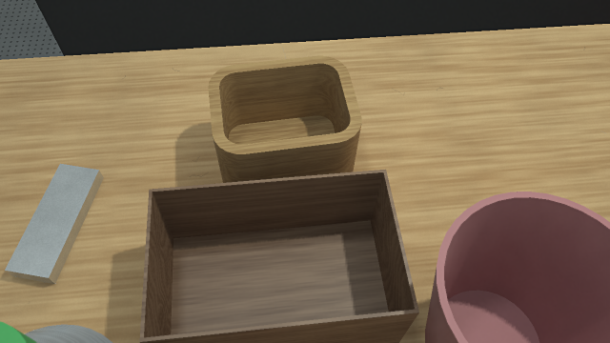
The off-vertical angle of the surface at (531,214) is 10 degrees.
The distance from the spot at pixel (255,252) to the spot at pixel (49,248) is 11.4 cm.
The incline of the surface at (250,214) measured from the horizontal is 90 degrees.
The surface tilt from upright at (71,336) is 25 degrees.
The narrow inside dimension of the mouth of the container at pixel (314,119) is 5.2 cm.
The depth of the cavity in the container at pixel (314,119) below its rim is 4.9 cm.
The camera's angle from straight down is 33 degrees.
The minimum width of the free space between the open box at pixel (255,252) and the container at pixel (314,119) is 1.7 cm.
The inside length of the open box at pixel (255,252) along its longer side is 11.6 cm.
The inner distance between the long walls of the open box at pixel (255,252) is 7.1 cm.
